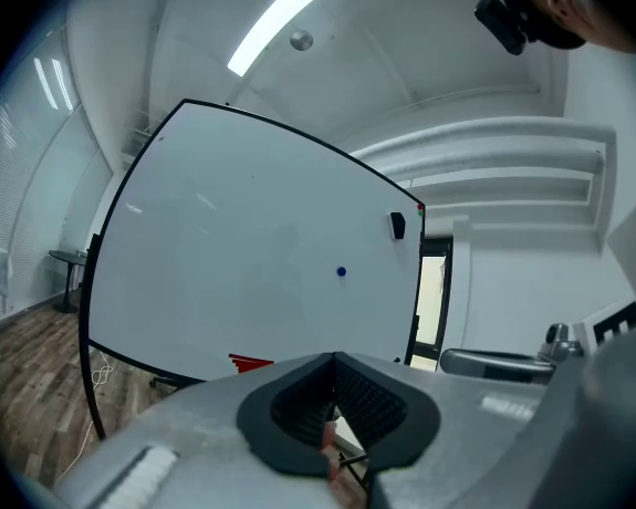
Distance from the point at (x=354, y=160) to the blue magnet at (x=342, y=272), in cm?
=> ~46.7 cm
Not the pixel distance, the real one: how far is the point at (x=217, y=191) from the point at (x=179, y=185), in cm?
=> ~12.2 cm
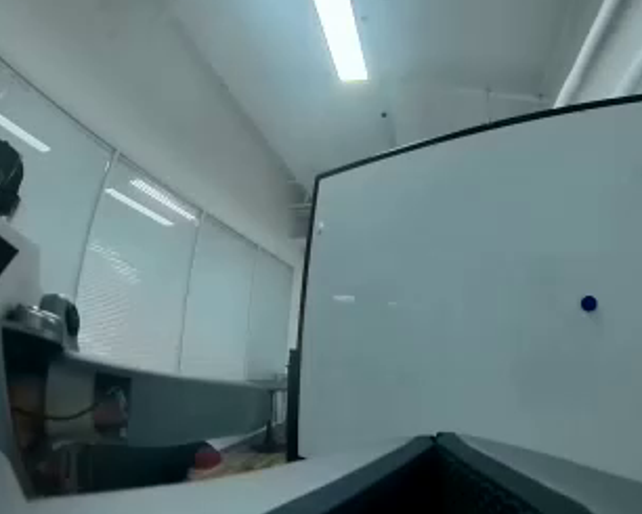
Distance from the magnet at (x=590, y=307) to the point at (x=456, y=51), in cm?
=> ~227.9 cm
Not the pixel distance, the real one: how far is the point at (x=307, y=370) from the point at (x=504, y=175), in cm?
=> ~74.6 cm
